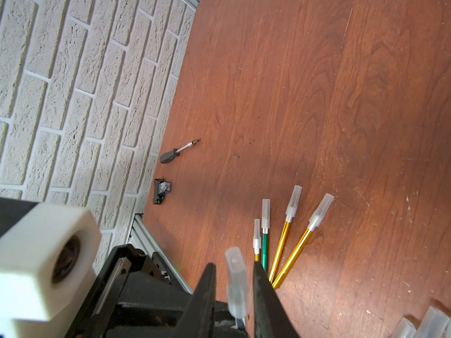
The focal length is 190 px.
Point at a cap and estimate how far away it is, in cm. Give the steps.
Location: (316, 218)
Opposite edges: (309, 230), (331, 195)
Apparent span = sqrt((331 - 309)**2 + (230 - 195)**2) = 41 px
Physical span ~ 4.8 cm
Depth = focal length * physical span / apparent span = 190 * 4.8 / 41 = 22.2 cm
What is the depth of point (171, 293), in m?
0.126
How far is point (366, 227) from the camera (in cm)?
20.1
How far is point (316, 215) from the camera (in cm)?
23.0
